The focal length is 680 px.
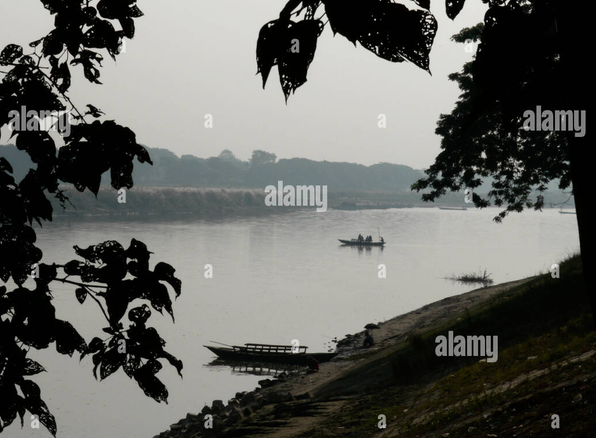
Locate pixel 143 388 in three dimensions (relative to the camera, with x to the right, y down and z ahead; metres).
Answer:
(-0.66, 0.72, 2.90)

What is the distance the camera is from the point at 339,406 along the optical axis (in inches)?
616

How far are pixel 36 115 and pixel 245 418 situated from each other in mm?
15448

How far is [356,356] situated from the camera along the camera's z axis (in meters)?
26.1

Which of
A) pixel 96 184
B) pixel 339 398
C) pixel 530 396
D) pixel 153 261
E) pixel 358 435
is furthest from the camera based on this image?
pixel 153 261

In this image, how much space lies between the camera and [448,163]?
17991 mm

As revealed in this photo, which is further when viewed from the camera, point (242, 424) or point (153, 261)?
point (153, 261)

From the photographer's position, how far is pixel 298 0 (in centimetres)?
168

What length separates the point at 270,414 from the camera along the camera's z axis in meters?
17.0

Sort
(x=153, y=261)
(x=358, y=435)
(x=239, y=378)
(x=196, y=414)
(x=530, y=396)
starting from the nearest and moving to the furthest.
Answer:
(x=530, y=396)
(x=358, y=435)
(x=196, y=414)
(x=239, y=378)
(x=153, y=261)

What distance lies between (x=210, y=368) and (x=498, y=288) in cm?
1391

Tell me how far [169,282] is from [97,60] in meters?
1.24

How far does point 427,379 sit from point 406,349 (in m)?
4.16

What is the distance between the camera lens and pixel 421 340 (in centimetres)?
1894

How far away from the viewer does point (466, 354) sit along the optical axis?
15.4m

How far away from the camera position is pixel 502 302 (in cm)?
1931

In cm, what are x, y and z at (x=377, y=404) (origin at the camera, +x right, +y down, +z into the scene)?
(170, 396, 1445)

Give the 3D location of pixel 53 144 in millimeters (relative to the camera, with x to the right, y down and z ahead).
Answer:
(-1078, -327, 2997)

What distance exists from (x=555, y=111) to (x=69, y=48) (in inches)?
92.0

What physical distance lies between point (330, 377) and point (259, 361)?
7.20 metres

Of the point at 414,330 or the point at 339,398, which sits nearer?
the point at 339,398

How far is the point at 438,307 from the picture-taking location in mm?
34679

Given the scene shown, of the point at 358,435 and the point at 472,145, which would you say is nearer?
the point at 358,435
